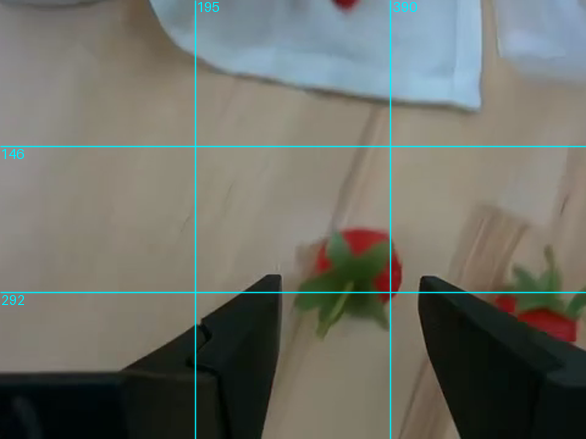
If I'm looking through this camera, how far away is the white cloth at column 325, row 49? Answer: 17.3 centimetres
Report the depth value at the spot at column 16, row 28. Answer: 15.9 centimetres
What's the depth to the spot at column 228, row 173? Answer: 16.4 centimetres
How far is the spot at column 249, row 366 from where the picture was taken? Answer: 7.4 centimetres
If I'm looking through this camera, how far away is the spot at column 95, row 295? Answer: 15.0 centimetres
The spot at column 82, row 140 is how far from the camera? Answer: 15.7 centimetres
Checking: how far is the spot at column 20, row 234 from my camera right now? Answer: 14.9 centimetres
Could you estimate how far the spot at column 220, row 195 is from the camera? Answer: 16.2 centimetres
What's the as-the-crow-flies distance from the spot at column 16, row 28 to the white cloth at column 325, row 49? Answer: 12.2 centimetres
